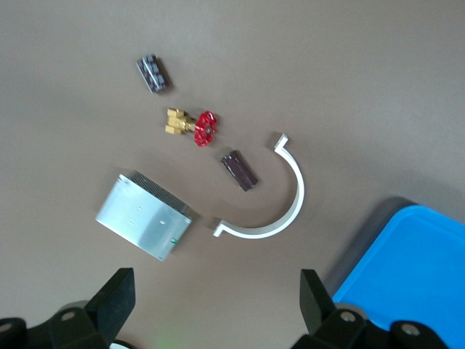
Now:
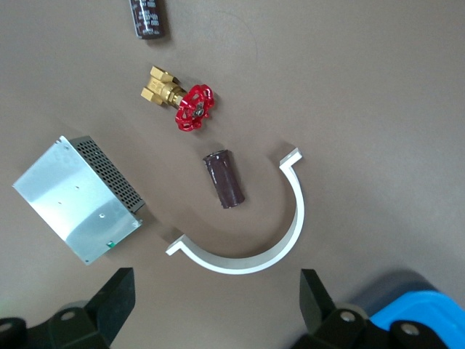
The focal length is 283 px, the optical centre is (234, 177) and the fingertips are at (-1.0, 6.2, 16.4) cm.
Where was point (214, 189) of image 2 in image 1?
[234, 180]
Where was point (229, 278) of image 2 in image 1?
[264, 241]
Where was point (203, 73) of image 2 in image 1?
[202, 102]
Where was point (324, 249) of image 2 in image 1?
[326, 200]
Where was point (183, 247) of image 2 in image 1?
[225, 228]
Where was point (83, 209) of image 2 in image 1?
[148, 222]
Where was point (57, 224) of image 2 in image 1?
[132, 237]
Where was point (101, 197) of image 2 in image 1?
[158, 209]
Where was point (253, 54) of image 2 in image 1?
[233, 79]
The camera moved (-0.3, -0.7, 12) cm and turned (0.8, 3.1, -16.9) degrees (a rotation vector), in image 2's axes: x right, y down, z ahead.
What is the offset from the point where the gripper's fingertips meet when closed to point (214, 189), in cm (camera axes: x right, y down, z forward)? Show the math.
In image 1: (234, 180)
Lens distortion: small
With the camera's turn undone = (234, 180) rotated by (-0.8, -3.1, 16.9) degrees = (217, 182)
Parallax in y = 182 - 189 = -7 px, too small to triangulate
Depth by eye ≈ 34.1 cm
Right of the camera = (x - centre x) * depth / focal length = (214 - 234) * 34.1 / 283 = -2.4 cm
Down from the camera = (y - centre y) * depth / focal length = (189 - 177) * 34.1 / 283 = 1.4 cm
From the fingertips = (right, down, depth) - fingertips = (-2.4, 1.4, 34.1) - (-1.0, 6.2, 16.4) = (-1.4, -4.8, 17.7) cm
If I closed now, would that point be between the fingertips? no
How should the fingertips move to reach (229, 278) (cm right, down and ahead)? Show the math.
In image 1: (264, 241)
Lens distortion: small
With the camera's turn undone = (264, 241) rotated by (-0.8, -3.1, 16.9) degrees = (228, 249)
Parallax in y = 249 - 278 = -29 px
Pixels from centre = 249 - 177 = 72 px
Depth = (focal length * move down - pixels from centre * move ahead) / parallax = (283 * (-0.7) - 72 * 12) / (-29) = (-198.1 - 864) / (-29) = -1062.1 / (-29) = 36.6 cm
Right of the camera = (x - centre x) * depth / focal length = (229 - 234) * 36.6 / 283 = -0.6 cm
Down from the camera = (y - centre y) * depth / focal length = (278 - 177) * 36.6 / 283 = 13.1 cm
From the fingertips = (right, down, depth) - fingertips = (-0.6, 13.1, 36.6) - (-1.0, 6.2, 16.4) = (0.4, 6.9, 20.2) cm
If I closed now, would that point be between the fingertips? no
